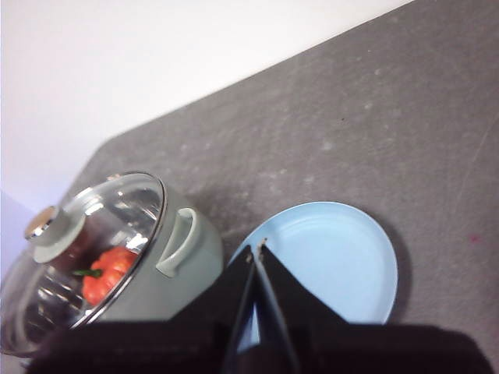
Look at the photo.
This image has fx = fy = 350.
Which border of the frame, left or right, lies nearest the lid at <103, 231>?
left

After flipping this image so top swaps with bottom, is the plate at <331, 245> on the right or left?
right

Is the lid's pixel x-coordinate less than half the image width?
yes

